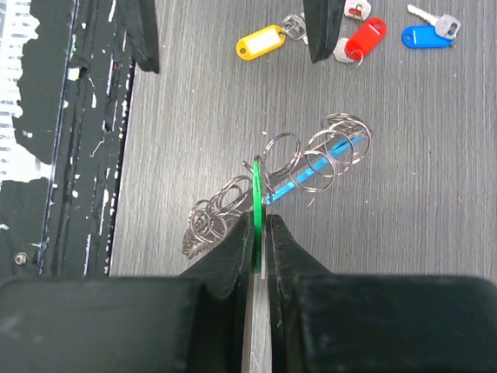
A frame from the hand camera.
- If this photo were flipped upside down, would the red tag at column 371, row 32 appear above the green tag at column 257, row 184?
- No
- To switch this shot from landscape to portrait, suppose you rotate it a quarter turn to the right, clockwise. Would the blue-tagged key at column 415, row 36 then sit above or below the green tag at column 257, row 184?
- Below
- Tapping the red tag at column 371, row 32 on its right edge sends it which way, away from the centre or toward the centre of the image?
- Toward the centre
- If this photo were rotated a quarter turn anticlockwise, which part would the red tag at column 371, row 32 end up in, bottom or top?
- Top
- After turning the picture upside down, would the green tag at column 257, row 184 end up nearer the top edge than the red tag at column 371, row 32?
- Yes
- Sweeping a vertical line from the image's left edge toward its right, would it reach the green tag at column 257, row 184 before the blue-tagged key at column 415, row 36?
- Yes
